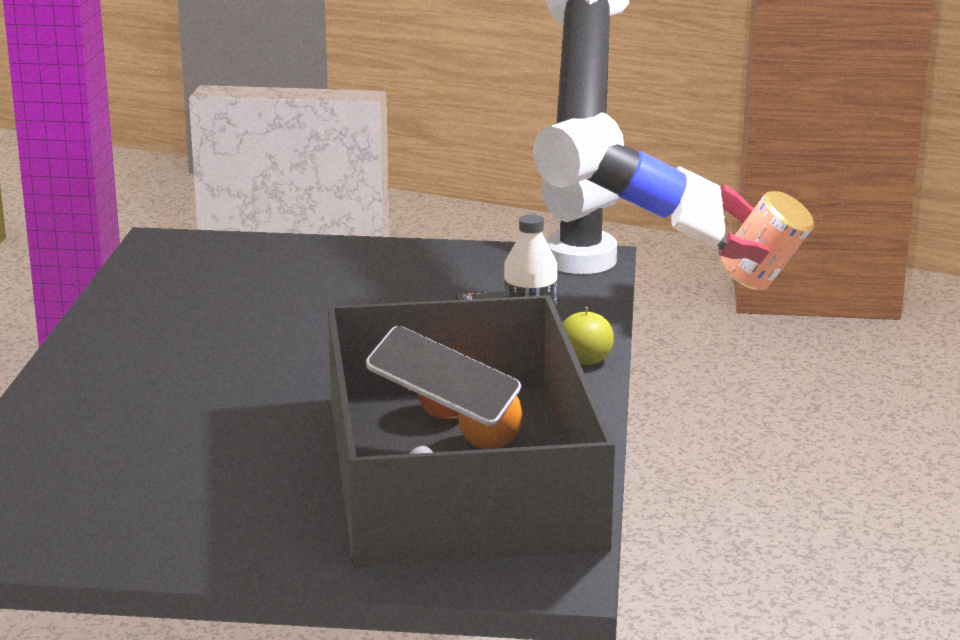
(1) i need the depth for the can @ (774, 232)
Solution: 7.4 feet.
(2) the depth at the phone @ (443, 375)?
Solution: 6.5 feet.
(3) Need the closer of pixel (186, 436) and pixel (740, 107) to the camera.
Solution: Pixel (186, 436).
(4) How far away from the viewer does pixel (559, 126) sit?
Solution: 7.2 feet.
